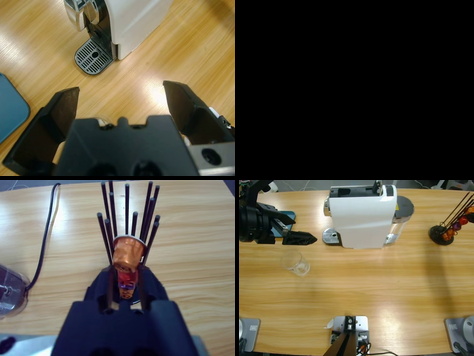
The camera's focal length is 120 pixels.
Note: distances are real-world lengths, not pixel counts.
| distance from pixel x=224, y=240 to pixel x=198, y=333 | 259 millimetres |
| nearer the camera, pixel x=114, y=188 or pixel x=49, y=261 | pixel x=49, y=261 |
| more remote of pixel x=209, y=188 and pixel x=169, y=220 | pixel x=209, y=188 |
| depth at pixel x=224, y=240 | 311 millimetres |
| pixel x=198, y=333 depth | 225 millimetres |
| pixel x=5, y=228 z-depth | 350 millimetres |
